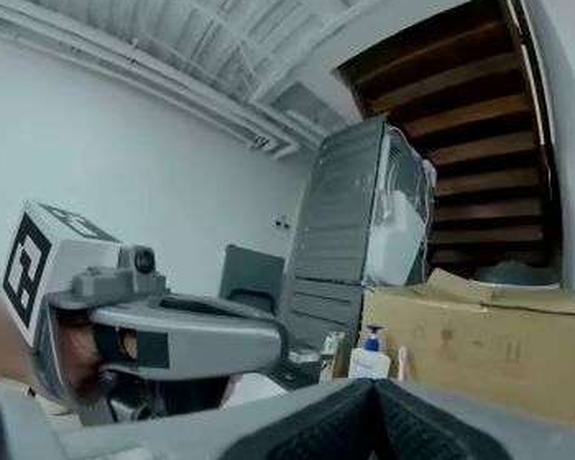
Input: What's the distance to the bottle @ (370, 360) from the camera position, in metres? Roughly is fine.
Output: The camera's distance to the bottle @ (370, 360) comes out to 0.4 meters.
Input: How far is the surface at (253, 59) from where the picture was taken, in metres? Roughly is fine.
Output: The camera sees the surface at (253, 59) at a depth of 2.1 meters.
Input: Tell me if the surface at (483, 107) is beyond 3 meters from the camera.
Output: no
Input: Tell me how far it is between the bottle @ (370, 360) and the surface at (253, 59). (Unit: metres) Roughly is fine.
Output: Measured point to point, the bottle @ (370, 360) and the surface at (253, 59) are 2.5 meters apart.
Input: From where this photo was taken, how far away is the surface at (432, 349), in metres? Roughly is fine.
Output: As far as I can tell, the surface at (432, 349) is 0.4 meters from the camera.
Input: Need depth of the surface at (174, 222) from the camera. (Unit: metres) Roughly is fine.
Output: The range from the camera to the surface at (174, 222) is 2.4 meters.
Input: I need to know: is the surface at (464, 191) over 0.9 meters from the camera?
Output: yes
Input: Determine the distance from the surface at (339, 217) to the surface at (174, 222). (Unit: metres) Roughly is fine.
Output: In the real scene, the surface at (339, 217) and the surface at (174, 222) are separated by 1.8 meters, point to point.
